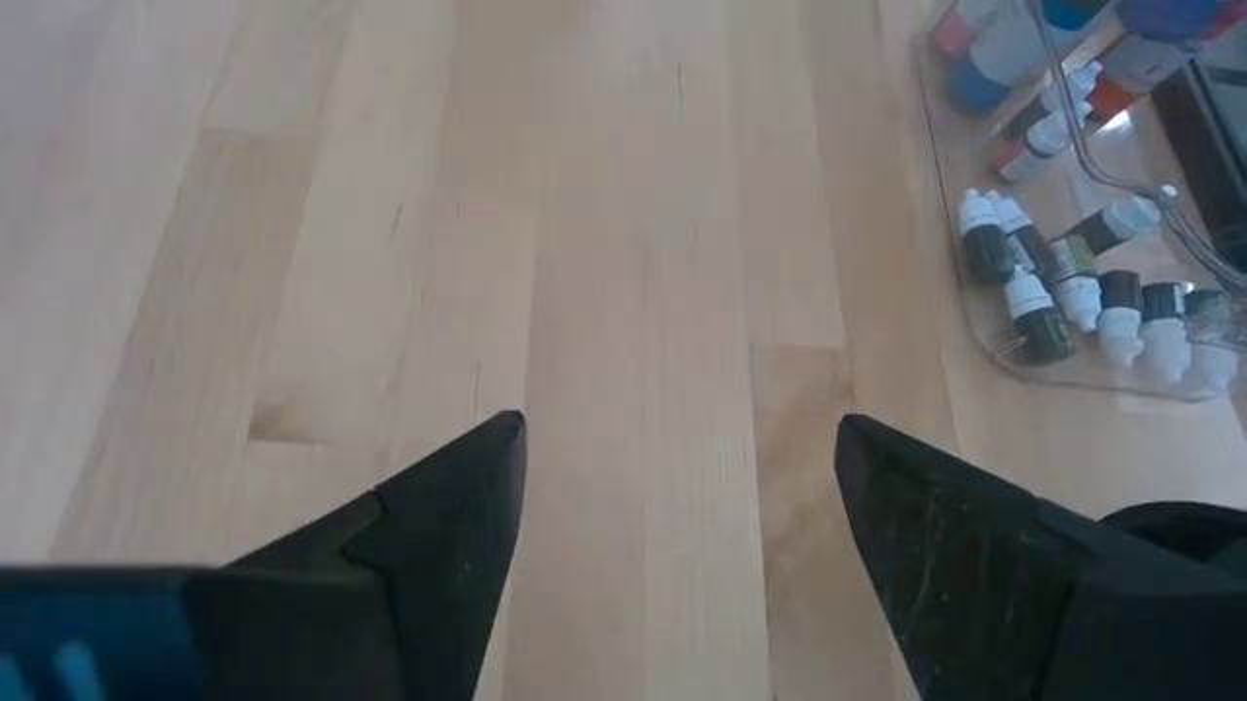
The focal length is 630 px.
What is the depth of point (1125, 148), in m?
0.368
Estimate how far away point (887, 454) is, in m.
0.090
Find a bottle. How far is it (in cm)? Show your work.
Position in the image: (1119, 322)
Edges: (1118, 271), (1121, 368)
Size in pixels = √((1121 - 1118)² + (368 - 271)²) = 97 px
Actual size ≈ 4.6 cm
Depth = focal length × actual size / size in pixels = 630 × 4.6 / 97 = 29.9 cm
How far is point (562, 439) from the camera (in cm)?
23.6
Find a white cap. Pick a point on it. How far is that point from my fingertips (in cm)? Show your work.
Where the fingertips would meet: at (681, 457), depth ≈ 10.9 cm
White cap: at (1166, 349), depth ≈ 29.2 cm
Ahead = object depth - fingertip depth = 29.2 - 10.9 = 18.3 cm
Right of the fingertips ≈ 24.6 cm
Down from the fingertips ≈ -1.9 cm
Distance = √(ahead² + right² + down²) = √(18.3² + 24.6² + (-1.9)²) = 30.7 cm
